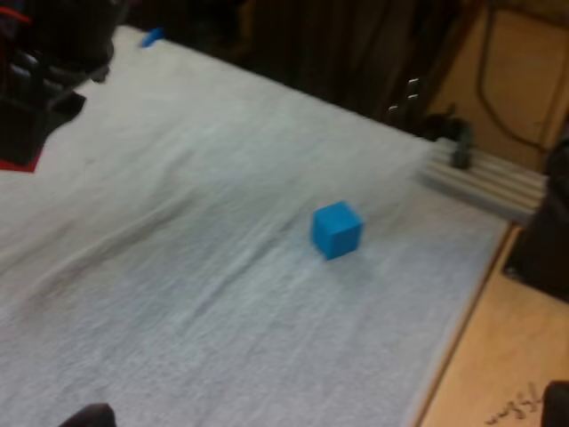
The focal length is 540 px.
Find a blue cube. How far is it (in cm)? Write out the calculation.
Location: (336, 226)
Edges: (329, 205), (345, 252)
Apparent size = √((345 - 329)² + (252 - 205)²) = 50 px
Actual size ≈ 5.5 cm
Depth = focal length × actual size / apparent size = 540 × 5.5 / 50 = 59.4 cm
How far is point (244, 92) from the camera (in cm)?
83.2
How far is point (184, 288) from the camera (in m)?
0.556
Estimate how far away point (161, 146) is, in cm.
72.2
